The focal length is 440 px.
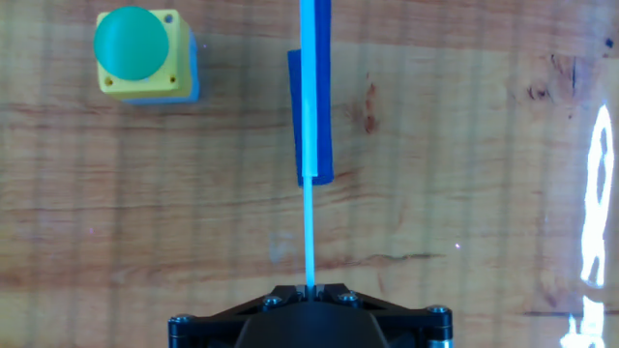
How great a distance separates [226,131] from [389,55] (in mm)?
186

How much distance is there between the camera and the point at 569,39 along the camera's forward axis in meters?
0.461

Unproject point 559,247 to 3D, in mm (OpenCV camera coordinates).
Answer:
(260, 72, 464)

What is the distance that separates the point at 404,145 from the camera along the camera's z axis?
1.494 feet

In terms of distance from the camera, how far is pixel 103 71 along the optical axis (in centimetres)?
37.8

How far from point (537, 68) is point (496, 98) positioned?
0.053 meters

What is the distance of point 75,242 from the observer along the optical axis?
444 millimetres

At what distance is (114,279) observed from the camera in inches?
17.55

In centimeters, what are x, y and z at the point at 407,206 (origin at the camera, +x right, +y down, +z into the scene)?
(9.9, 2.7, 45.7)

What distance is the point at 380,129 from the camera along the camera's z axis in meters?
0.454

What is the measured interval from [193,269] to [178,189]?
0.272 ft

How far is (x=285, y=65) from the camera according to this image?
1.476 ft

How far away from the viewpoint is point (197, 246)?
0.449 metres

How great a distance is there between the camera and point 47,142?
1.447 feet

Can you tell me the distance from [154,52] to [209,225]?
0.177m

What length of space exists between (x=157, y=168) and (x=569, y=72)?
0.441m

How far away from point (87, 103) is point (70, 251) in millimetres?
150

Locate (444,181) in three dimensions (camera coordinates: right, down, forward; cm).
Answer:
(13.7, 0.1, 45.8)
